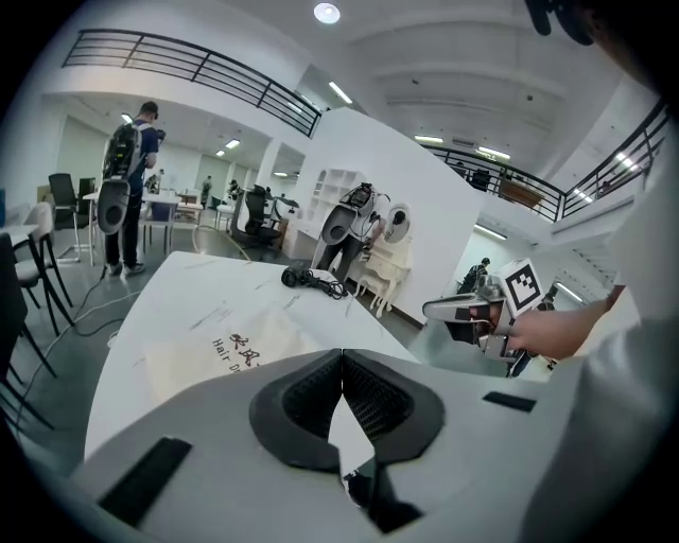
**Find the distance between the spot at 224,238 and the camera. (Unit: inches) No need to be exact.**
111 in

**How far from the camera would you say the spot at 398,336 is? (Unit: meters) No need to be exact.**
1.89 m

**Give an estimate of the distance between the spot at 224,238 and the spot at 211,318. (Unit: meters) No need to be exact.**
3.37 m

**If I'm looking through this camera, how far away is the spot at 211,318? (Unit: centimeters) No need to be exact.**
30 cm

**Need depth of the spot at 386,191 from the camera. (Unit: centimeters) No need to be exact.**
248 cm

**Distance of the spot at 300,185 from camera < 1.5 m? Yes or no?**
No

